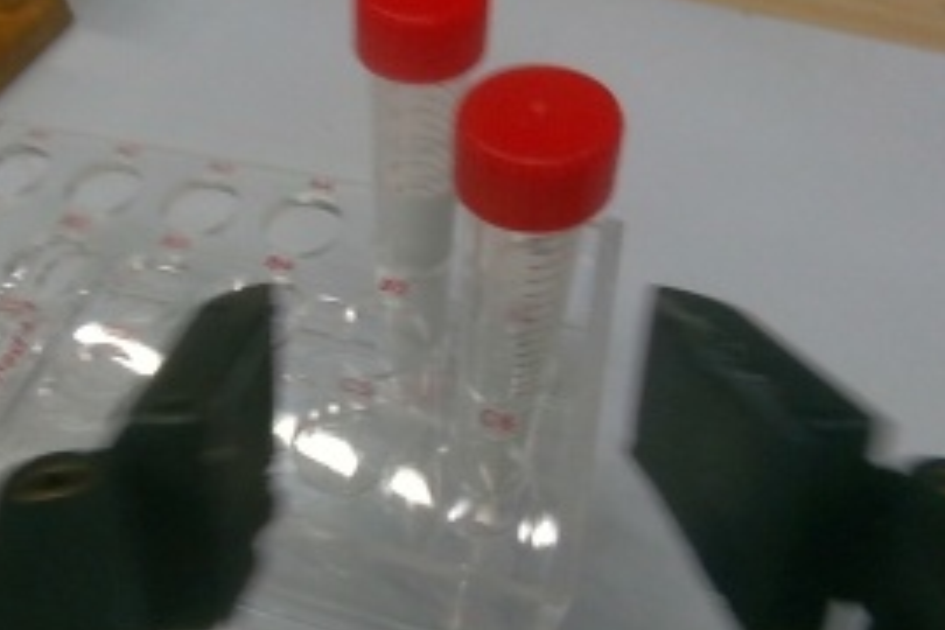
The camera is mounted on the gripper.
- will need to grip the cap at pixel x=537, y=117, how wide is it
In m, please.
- Somewhere near 0.02m.
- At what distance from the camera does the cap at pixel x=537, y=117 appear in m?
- 0.09m.
